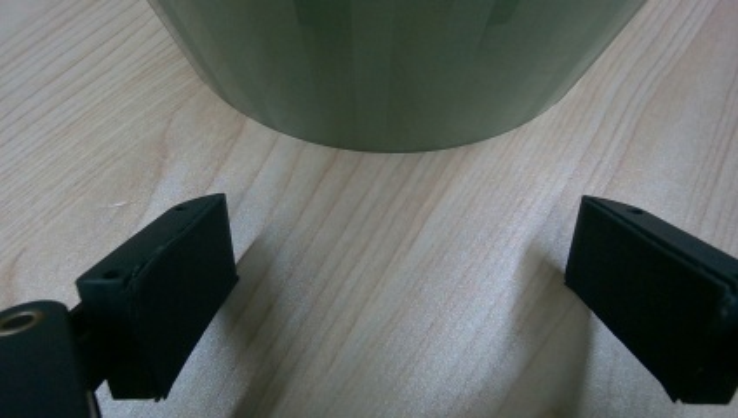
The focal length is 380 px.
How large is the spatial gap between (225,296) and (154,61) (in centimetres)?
9.1

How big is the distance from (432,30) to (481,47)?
0.47 inches

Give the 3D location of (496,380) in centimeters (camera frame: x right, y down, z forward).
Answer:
(3.0, 4.1, 8.9)

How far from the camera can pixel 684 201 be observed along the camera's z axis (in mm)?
109

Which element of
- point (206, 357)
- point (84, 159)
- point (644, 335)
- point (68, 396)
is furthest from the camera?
point (84, 159)

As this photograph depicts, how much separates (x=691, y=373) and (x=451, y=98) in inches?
2.73

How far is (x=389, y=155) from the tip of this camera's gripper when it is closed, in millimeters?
24

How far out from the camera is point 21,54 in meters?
0.132

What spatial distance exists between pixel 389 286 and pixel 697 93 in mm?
123

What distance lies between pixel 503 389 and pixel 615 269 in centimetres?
3.7

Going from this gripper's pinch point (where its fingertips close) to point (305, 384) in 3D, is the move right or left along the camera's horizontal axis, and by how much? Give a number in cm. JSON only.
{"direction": "left", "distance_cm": 2.5}

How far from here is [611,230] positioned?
0.249 feet

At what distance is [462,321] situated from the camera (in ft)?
0.311

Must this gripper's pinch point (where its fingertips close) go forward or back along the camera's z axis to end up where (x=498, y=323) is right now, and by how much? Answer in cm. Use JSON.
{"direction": "back", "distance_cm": 1.9}

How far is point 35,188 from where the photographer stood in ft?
0.360

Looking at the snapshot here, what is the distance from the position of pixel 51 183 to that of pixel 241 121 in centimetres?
5.8

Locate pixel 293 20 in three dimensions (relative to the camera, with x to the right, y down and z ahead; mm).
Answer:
(-15, -36, 72)

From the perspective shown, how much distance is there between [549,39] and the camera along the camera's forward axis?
79mm

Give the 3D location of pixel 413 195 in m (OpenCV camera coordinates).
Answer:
(0.013, -0.004, 0.109)

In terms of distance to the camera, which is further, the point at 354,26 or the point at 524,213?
the point at 524,213

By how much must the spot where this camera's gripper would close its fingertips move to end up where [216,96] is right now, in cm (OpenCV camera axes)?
(-6.0, -4.5, 1.0)

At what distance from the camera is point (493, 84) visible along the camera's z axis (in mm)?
89

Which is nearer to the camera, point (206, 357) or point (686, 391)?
point (686, 391)

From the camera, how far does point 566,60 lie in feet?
0.300

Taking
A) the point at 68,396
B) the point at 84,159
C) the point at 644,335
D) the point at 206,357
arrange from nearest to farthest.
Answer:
the point at 68,396
the point at 644,335
the point at 206,357
the point at 84,159

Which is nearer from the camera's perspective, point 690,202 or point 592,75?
point 690,202

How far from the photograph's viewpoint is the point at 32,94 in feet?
0.409
